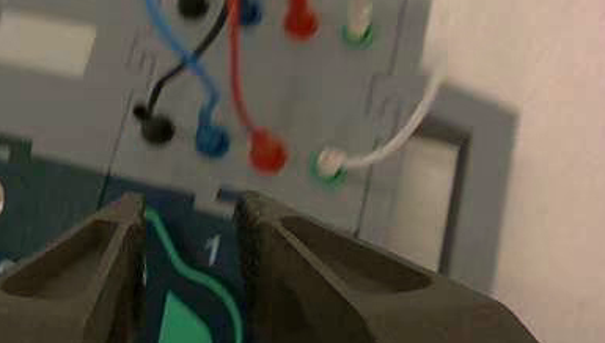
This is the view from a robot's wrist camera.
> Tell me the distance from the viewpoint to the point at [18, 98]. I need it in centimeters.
Approximately 27.2 centimeters.
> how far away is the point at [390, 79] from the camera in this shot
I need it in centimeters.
Approximately 26.8 centimeters.
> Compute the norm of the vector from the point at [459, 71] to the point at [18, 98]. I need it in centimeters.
They're about 21.8 centimeters apart.
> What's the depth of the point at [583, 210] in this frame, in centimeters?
Its depth is about 34.2 centimeters.
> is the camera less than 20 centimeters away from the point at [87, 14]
No
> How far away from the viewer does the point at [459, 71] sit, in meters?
Depth: 0.357 meters.
